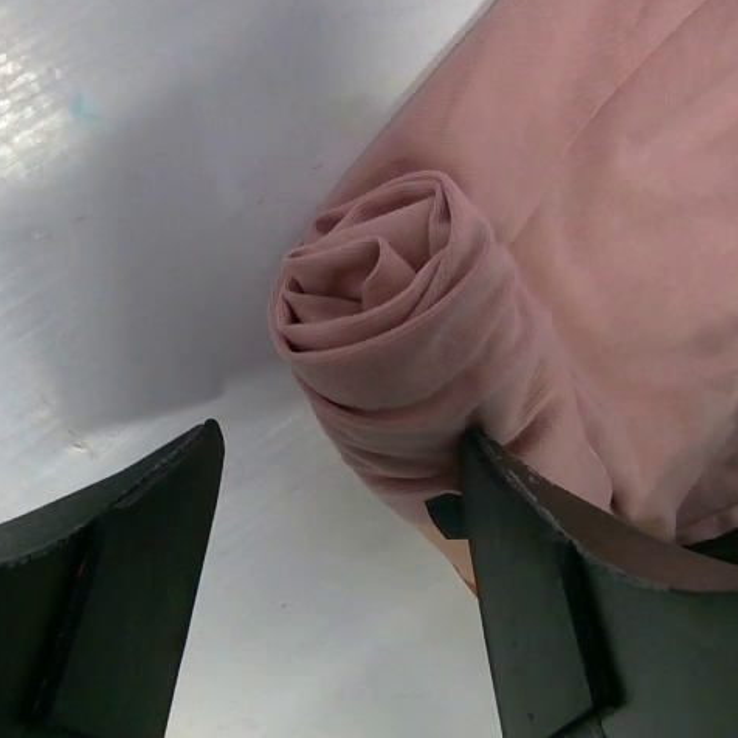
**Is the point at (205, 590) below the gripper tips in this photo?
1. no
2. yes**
2. yes

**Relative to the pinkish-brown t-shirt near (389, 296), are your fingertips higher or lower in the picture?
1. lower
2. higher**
1. lower

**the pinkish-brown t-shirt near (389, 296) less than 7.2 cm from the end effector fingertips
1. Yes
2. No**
1. Yes

